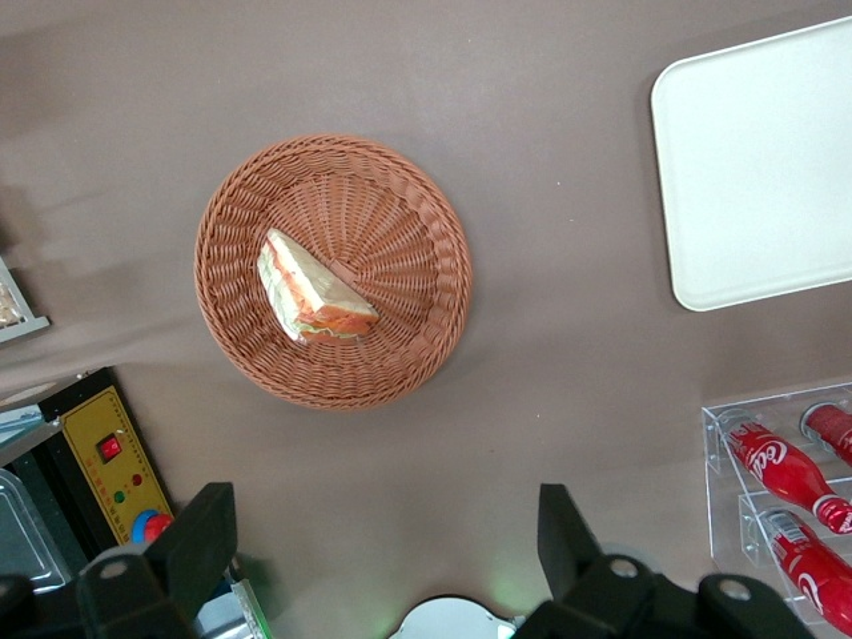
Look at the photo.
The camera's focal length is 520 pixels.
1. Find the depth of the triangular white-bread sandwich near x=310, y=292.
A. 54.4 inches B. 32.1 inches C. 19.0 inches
C
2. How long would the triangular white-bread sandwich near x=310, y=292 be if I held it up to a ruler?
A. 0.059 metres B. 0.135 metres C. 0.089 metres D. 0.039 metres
B
